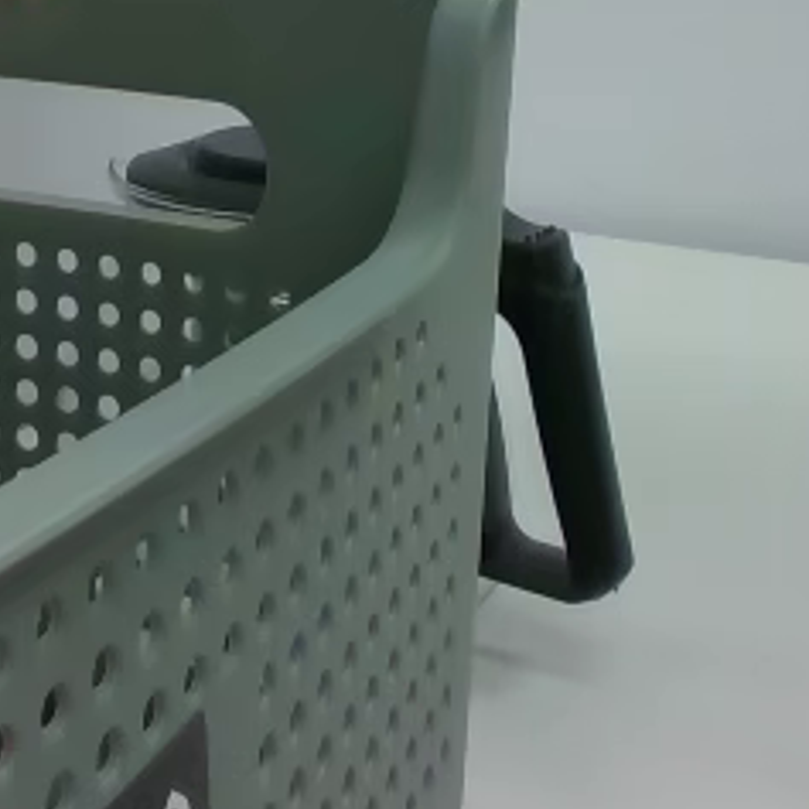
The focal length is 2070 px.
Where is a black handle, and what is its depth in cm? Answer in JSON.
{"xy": [541, 281], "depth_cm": 48.5}
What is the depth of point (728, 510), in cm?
61.5
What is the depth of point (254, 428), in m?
0.256
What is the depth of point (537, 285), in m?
0.486
